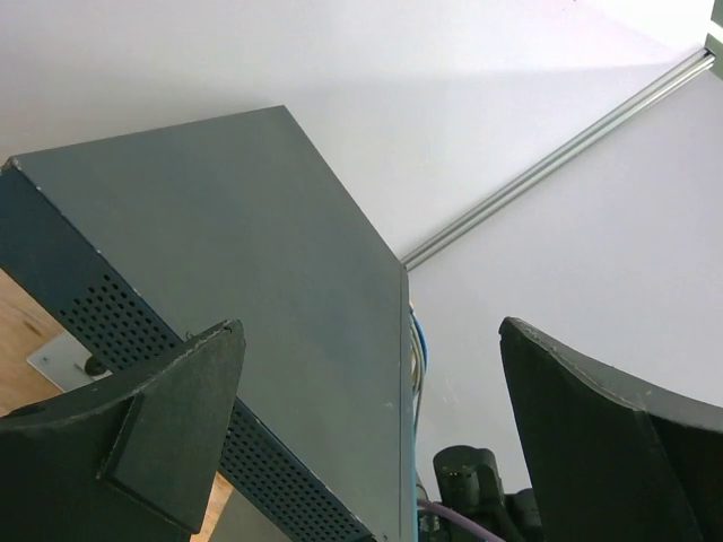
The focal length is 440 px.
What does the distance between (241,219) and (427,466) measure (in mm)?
835

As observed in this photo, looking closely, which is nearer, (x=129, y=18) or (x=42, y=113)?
(x=129, y=18)

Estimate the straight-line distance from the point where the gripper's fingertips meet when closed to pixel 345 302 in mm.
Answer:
236

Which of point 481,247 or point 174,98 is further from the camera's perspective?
point 481,247

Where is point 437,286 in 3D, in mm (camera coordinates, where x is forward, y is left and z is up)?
(1058, -169, -35)

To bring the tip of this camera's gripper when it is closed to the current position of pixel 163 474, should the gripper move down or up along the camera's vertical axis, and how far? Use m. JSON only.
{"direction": "down", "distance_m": 0.024}

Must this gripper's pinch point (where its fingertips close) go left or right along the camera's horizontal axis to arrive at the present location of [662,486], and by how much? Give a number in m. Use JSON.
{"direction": "right", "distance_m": 0.043}

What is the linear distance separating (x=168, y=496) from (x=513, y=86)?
795mm

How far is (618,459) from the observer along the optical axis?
0.08 metres

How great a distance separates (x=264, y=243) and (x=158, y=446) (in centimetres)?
23.2

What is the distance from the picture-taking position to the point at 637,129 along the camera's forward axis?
0.92m

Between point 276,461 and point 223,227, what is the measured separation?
0.14 metres

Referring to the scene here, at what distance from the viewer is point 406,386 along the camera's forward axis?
1.302 ft

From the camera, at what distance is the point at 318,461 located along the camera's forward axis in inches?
9.08

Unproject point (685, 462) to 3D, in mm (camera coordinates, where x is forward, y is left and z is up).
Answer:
(60, -44, -26)

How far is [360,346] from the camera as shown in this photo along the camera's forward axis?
14.20 inches

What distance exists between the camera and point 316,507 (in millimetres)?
230

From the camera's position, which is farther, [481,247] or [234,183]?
[481,247]

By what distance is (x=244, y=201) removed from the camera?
0.32 m

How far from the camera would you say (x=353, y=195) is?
2.674ft

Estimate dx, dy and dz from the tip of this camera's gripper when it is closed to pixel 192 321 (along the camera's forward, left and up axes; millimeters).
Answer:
(59, 84, -4)

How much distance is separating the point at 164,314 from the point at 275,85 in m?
0.44

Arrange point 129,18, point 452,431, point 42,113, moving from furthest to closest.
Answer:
point 452,431
point 42,113
point 129,18

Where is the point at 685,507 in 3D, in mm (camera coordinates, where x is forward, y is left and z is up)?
(62, -45, -34)

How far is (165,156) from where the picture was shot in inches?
10.45

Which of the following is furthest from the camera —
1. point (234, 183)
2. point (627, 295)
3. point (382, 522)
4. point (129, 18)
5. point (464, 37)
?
point (627, 295)

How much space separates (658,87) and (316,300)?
928 millimetres
